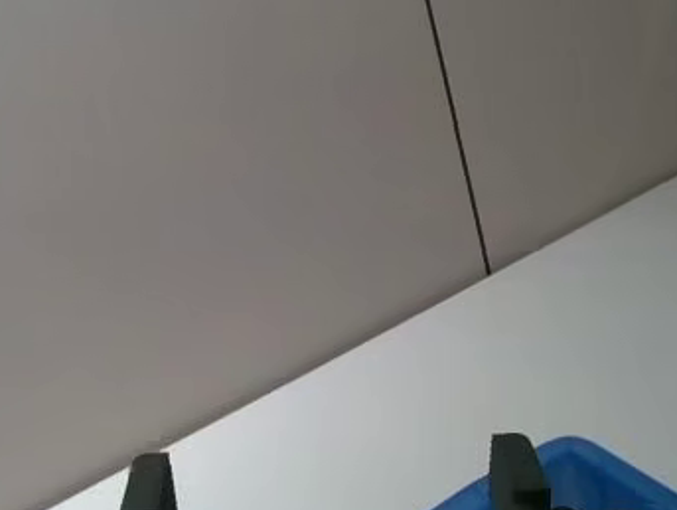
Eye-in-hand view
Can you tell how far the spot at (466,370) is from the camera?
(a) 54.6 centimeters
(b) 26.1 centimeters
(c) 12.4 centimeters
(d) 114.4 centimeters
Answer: a
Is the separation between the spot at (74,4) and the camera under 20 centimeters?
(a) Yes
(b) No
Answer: b
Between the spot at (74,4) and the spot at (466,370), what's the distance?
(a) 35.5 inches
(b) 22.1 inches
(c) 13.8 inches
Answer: c
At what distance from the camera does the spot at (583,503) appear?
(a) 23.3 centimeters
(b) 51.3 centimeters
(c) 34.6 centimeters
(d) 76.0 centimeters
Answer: c
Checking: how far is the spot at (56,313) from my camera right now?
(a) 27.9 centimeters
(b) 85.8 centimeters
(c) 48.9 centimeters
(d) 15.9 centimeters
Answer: c
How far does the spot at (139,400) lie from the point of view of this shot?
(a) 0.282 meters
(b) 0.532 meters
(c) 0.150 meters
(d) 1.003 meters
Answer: b
